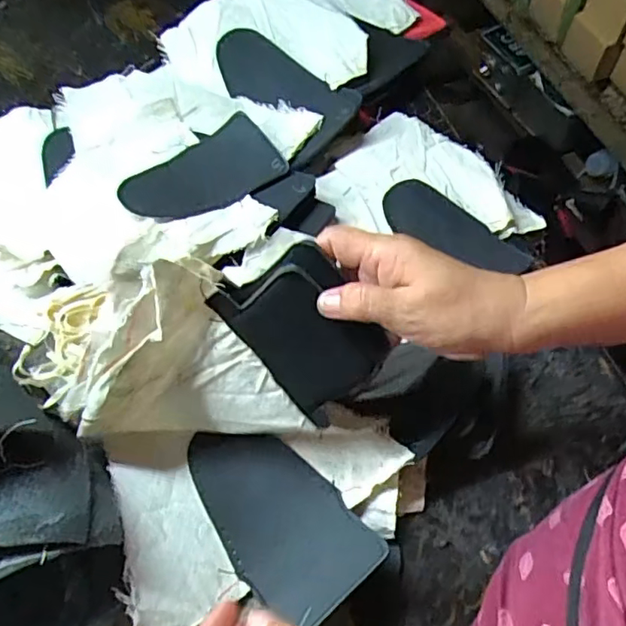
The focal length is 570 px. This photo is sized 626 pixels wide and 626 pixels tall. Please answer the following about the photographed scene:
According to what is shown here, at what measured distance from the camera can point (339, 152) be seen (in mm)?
544

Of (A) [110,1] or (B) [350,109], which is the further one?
(A) [110,1]

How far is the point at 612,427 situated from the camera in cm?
41.8

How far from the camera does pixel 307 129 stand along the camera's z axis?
0.54m

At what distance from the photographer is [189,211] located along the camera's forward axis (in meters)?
0.49

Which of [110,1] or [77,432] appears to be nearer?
[77,432]

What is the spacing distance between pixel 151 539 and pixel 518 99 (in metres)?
1.23

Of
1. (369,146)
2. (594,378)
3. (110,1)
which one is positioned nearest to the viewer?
(594,378)

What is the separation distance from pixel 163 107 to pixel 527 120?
0.94 meters

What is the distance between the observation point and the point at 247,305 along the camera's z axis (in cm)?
33.1

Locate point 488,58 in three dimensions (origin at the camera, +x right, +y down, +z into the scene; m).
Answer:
(0.401, -0.581, 1.294)

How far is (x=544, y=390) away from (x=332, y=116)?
31.1 centimetres

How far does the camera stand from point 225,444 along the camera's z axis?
0.40 metres

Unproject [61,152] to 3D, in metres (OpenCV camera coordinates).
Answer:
(-0.235, -0.150, 0.531)

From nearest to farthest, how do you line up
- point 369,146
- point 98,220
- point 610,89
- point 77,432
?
point 77,432
point 98,220
point 369,146
point 610,89

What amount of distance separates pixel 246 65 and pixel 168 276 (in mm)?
351

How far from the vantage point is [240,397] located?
365 millimetres

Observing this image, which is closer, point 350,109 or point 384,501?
point 384,501

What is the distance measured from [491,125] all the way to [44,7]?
982mm

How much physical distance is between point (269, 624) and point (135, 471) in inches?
6.15

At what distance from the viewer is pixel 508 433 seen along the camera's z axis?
0.42 metres

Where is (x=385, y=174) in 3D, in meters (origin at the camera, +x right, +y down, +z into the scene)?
(0.068, -0.131, 0.534)

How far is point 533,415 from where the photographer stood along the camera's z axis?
424 millimetres
